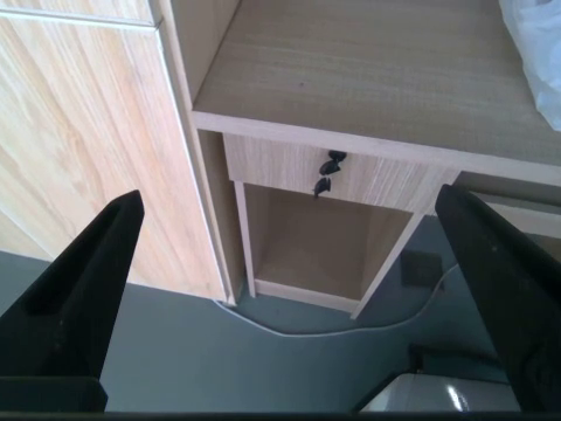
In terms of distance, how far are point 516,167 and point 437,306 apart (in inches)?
29.02

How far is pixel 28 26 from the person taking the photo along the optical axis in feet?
1.18

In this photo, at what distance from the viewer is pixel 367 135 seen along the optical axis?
1.418 ft

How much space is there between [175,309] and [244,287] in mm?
202

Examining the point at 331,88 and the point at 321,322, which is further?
the point at 321,322

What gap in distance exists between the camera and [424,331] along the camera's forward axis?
103.9cm

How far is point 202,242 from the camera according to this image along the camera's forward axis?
0.70 metres

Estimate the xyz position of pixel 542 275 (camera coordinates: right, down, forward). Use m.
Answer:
(0.062, 0.015, 0.094)

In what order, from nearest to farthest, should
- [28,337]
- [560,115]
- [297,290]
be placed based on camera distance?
[28,337] < [560,115] < [297,290]

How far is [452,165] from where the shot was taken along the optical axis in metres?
0.44

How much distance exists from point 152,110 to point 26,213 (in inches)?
18.63

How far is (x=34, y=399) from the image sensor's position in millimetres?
62

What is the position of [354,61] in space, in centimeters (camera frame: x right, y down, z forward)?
(9.4, -19.0, 49.7)

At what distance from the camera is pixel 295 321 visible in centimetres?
104.2

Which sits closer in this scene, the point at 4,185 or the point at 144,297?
the point at 4,185

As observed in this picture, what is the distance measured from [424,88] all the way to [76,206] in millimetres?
586

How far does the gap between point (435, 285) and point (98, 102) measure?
99.3 cm

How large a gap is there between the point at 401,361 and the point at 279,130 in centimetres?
79.8

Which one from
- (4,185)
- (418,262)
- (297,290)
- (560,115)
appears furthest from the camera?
(418,262)

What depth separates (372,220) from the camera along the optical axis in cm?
97.5

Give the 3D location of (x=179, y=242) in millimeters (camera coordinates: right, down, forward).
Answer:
(-193, 62, 717)

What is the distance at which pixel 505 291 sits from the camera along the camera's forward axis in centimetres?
9.8

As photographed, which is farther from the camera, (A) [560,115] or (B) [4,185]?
(B) [4,185]
